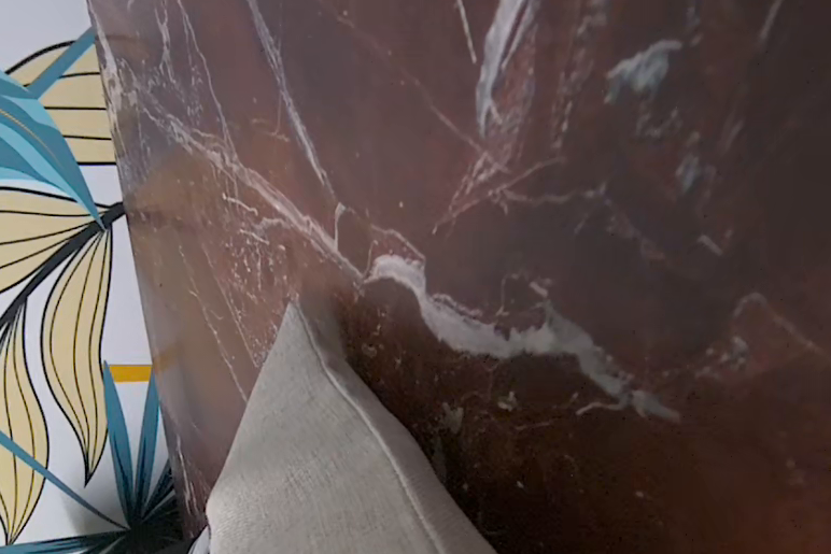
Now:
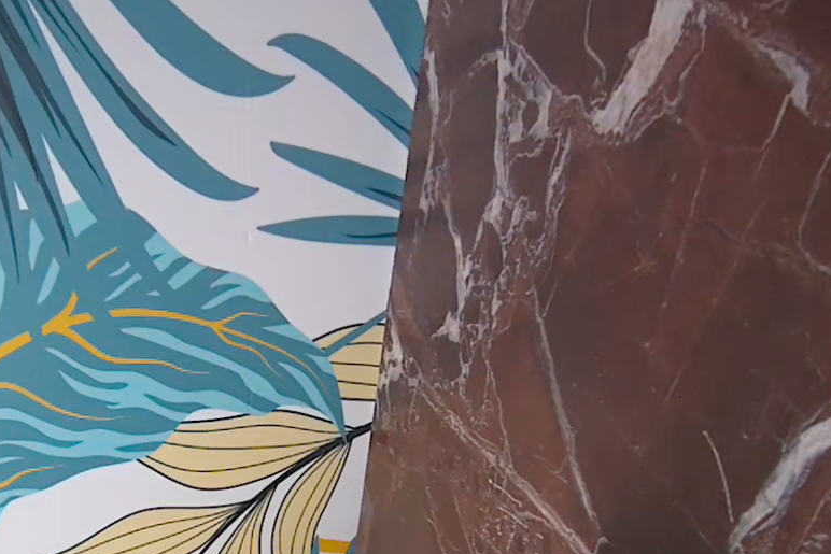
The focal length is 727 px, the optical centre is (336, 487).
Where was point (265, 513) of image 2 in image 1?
[23, 339]
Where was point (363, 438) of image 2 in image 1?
[122, 219]
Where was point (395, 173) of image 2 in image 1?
out of view
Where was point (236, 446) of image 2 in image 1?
out of view
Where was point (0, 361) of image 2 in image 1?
out of view
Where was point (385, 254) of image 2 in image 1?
out of view
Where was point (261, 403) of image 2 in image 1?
out of view
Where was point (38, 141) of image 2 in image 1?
out of view
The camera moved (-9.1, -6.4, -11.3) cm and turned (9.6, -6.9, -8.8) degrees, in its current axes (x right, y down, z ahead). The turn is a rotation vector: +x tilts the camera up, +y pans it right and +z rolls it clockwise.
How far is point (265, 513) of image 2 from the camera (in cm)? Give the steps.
In image 1: (23, 339)
Lens distortion: small, but non-square pixels can throw off triangulation
Depth by eye ≈ 71.0 cm
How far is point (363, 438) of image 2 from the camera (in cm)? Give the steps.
In image 1: (122, 219)
Lens distortion: small, but non-square pixels can throw off triangulation
Depth by eye ≈ 68.7 cm
